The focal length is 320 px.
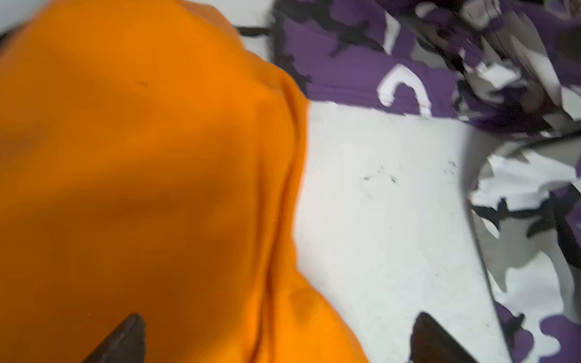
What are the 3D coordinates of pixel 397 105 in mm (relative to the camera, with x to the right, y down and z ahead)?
(112, -76, 340)

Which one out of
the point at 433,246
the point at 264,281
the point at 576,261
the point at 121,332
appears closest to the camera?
the point at 121,332

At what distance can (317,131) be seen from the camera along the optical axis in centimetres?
30.9

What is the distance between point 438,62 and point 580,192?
21.8 centimetres

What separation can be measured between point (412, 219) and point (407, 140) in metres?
0.08

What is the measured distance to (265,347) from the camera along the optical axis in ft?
0.64

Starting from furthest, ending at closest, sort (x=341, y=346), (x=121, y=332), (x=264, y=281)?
(x=341, y=346) → (x=264, y=281) → (x=121, y=332)

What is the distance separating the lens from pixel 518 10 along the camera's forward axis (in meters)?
0.32

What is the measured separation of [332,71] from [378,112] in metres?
0.06

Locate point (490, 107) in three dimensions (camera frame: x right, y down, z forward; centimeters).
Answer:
(22.4, -8.0, 36.6)

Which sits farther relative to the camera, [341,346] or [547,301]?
[547,301]

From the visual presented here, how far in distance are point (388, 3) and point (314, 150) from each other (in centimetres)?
19.7

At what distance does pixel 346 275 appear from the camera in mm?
277

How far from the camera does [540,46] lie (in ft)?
1.05

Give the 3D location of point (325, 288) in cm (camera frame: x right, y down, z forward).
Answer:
(2.7, 7.8, 26.9)

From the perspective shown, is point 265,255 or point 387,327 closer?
point 265,255

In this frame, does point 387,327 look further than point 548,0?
No

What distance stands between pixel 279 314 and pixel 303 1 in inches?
11.74

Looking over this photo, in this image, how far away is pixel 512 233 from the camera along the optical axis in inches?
13.31

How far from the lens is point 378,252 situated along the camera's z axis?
292 mm

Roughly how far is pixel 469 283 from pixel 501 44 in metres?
0.23

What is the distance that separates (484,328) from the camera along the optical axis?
0.30 metres

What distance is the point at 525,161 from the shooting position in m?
0.33
